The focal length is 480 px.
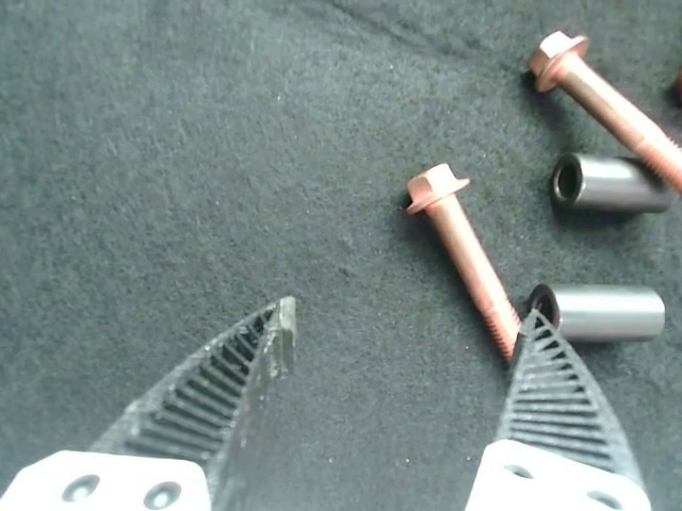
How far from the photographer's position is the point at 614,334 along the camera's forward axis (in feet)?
0.483

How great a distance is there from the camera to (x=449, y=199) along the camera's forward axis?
5.79 inches

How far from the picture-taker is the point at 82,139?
0.152 metres

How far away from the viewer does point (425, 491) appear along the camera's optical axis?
0.146 meters

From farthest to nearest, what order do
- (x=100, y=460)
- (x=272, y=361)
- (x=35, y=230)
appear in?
(x=35, y=230)
(x=272, y=361)
(x=100, y=460)

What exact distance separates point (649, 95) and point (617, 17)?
3.2 cm

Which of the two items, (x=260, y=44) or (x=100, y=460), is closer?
(x=100, y=460)

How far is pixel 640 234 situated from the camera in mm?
166

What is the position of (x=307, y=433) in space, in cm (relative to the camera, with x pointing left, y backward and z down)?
(0.7, -14.5, 5.5)

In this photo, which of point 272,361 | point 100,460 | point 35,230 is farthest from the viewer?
point 35,230

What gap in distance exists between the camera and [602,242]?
16.4cm

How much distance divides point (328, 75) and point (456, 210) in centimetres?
6.3

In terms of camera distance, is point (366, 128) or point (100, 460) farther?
point (366, 128)

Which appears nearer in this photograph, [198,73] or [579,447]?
[579,447]

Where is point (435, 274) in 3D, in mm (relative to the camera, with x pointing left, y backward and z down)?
(-33, -157, 8)

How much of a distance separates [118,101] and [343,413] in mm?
121

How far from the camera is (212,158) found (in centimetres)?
15.5

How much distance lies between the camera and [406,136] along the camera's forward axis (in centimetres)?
16.3

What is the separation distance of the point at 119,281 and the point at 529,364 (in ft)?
0.377

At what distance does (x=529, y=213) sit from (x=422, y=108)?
5.1cm

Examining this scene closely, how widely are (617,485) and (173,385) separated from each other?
0.078 m

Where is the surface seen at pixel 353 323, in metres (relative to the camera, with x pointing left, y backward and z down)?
(-0.007, -0.151, 0.023)

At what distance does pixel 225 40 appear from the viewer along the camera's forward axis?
0.162 m
